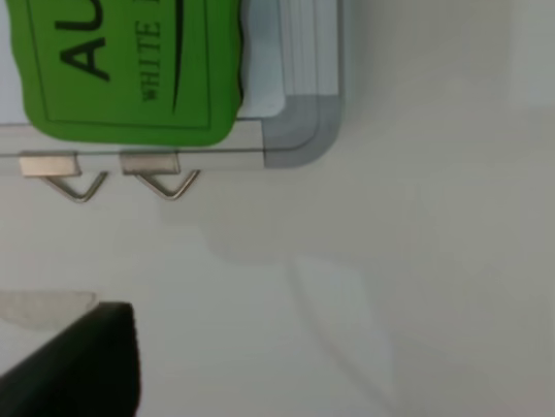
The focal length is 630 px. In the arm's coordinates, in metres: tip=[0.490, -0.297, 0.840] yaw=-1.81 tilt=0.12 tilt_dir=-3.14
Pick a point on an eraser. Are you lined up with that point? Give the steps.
Eraser: pixel (124, 34)
Spot straight below the gripper: (322, 115)
Gap right in the picture: about -0.053 m
Gap up in the picture: about 0.033 m
Picture right, in the arm's axes = (cos(yaw), sin(yaw)) = (cos(-1.81), sin(-1.81)) = (-0.237, -0.972)
Picture up, in the arm's axes = (-sin(yaw), cos(yaw)) = (0.972, -0.237)
Move = gap right * picture right + gap up * picture up = -0.053 * (-0.237, -0.972) + 0.033 * (0.972, -0.237) = (0.045, 0.044) m
New position = tip + move = (0.490, -0.297) + (0.045, 0.044) = (0.535, -0.253) m
Length of the move = sqrt(0.045^2 + 0.044^2) = 0.063 m
Lined up (within 0.02 m)? 0.063 >= 0.02, so no
